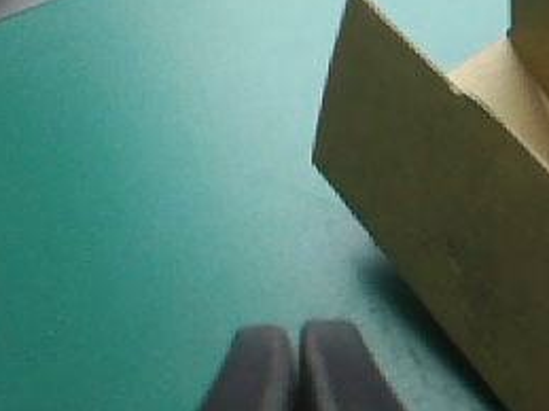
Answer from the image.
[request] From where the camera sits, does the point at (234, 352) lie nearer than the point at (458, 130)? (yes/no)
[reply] yes
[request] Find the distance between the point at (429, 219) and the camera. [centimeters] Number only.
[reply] 37.7
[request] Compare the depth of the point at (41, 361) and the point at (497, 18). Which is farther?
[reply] point at (497, 18)
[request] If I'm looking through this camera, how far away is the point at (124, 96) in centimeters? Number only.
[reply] 54.5
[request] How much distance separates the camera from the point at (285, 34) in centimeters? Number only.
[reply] 54.6
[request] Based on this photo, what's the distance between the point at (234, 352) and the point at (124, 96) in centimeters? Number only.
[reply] 45.1
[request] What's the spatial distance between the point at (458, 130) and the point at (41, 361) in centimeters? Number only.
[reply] 21.0
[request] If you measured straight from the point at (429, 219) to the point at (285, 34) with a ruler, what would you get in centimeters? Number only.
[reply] 20.0
